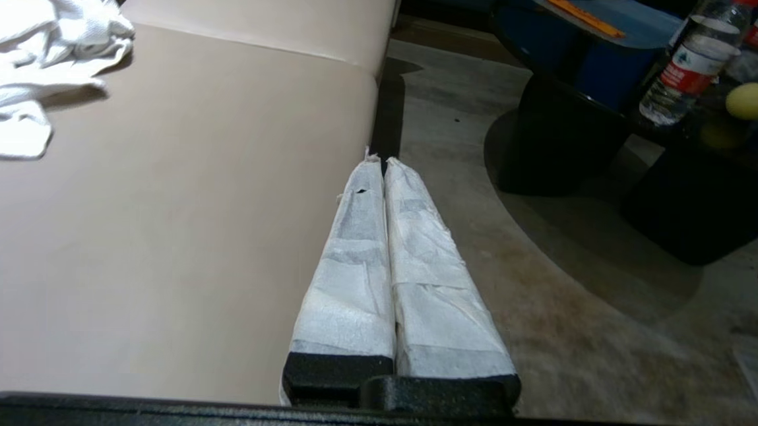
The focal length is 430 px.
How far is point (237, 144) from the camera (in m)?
0.502
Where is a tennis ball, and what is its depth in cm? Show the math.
Position in the image: (745, 101)
Endpoints: (744, 84), (744, 119)
Size in the image = 119 - 84 = 35 px
Real size ≈ 6.2 cm
Distance = focal length × real size / size in the image = 430 × 6.2 / 35 = 76.2 cm
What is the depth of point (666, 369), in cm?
87.7
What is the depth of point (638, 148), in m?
1.471
